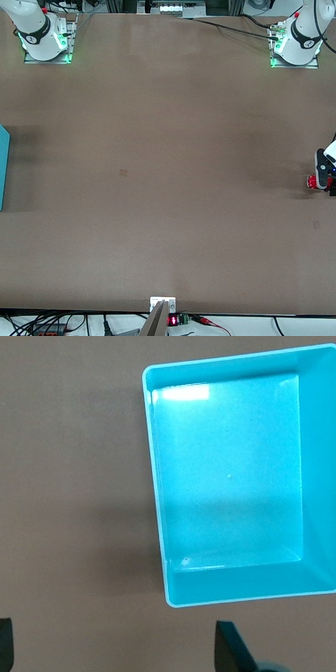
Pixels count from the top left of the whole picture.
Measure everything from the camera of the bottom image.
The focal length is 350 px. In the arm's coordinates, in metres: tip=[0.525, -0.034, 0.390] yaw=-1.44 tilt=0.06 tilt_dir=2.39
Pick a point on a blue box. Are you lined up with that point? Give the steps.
Blue box: at (320, 467)
Spot straight below the gripper: (141, 504)
Offset right in the picture: about 0.252 m
Offset up in the picture: about 0.060 m
Picture right, in the arm's axes = (cos(yaw), sin(yaw)) = (cos(-1.44), sin(-1.44)) = (0.130, -0.991)
Picture up, in the arm's axes = (-sin(yaw), cos(yaw)) = (0.991, 0.130)
Move = offset right * picture right + offset up * picture up = 0.252 * (0.130, -0.991) + 0.060 * (0.991, 0.130) = (0.092, -0.242) m
New position = tip + move = (0.525, -0.034) + (0.092, -0.242) = (0.617, -0.276) m
Distance to move = sqrt(0.092^2 + (-0.242)^2) = 0.259 m
Lined up (within 0.02 m)? 0.259 >= 0.02, so no
